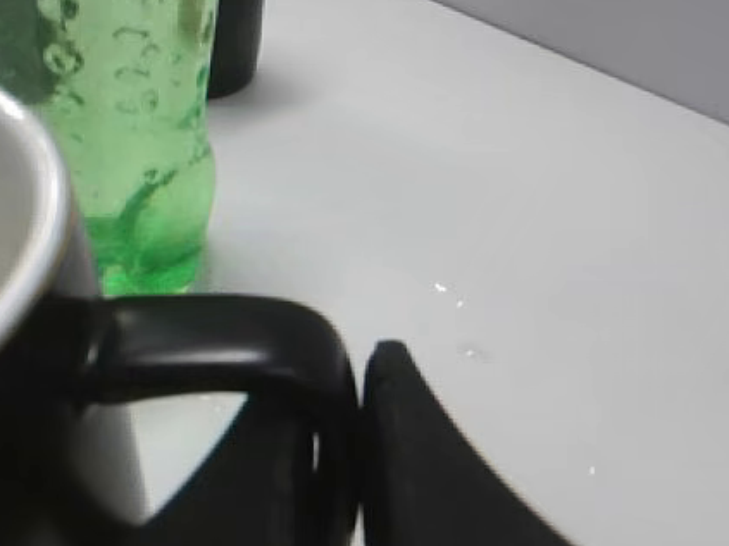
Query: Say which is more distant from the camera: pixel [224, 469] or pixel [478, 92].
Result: The farther one is pixel [478, 92].
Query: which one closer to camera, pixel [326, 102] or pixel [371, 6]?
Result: Pixel [326, 102] is closest.
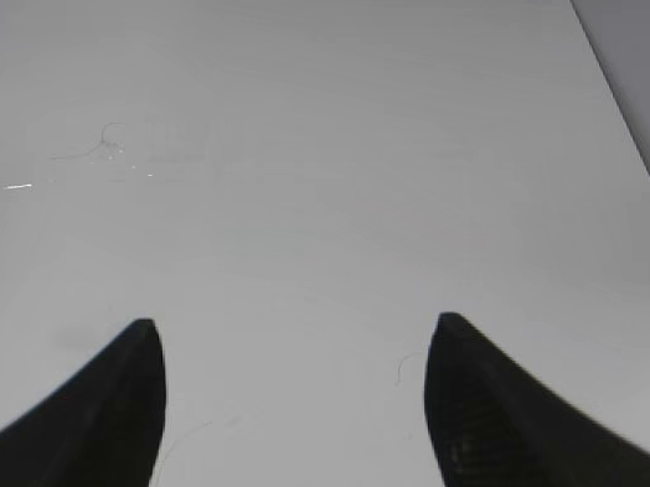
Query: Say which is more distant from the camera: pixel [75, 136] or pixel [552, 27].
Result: The farther one is pixel [552, 27].
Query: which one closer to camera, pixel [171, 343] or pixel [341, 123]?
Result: Pixel [171, 343] is closest.
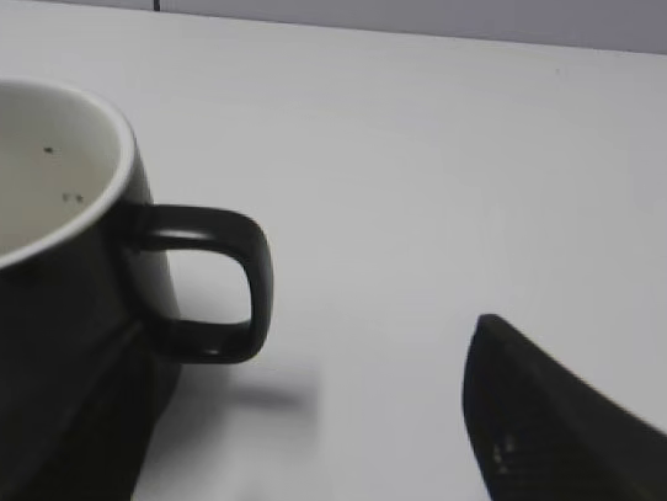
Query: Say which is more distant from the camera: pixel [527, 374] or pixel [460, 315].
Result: The farther one is pixel [460, 315].
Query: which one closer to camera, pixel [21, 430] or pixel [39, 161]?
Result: Pixel [21, 430] is closest.
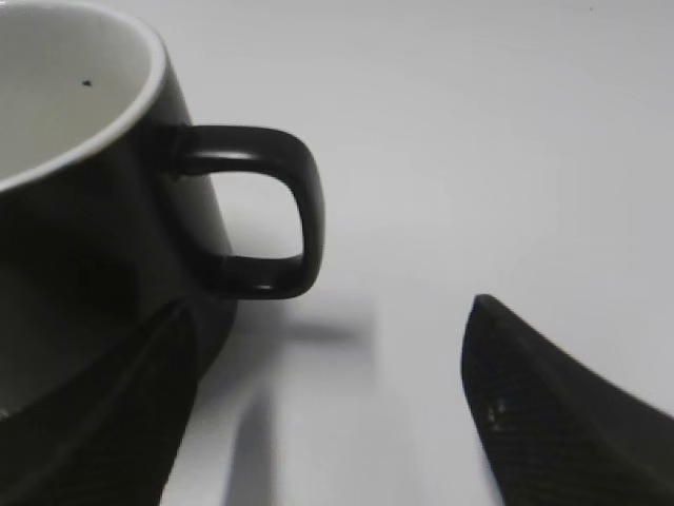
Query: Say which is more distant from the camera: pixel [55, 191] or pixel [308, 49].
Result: The farther one is pixel [308, 49].
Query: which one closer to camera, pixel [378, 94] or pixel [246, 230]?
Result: Pixel [246, 230] is closest.
